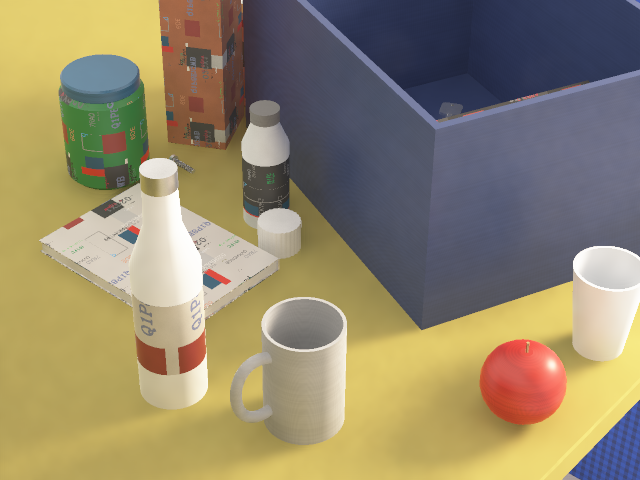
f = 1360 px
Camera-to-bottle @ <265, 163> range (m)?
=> 1.35 m.
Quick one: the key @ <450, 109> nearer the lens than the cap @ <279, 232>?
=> No.
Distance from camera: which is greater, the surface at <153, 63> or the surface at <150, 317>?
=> The surface at <153, 63>.
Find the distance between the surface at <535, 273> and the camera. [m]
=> 1.30 m.
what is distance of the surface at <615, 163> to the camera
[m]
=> 1.27 m.
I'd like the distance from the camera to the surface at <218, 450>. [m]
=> 1.14 m.
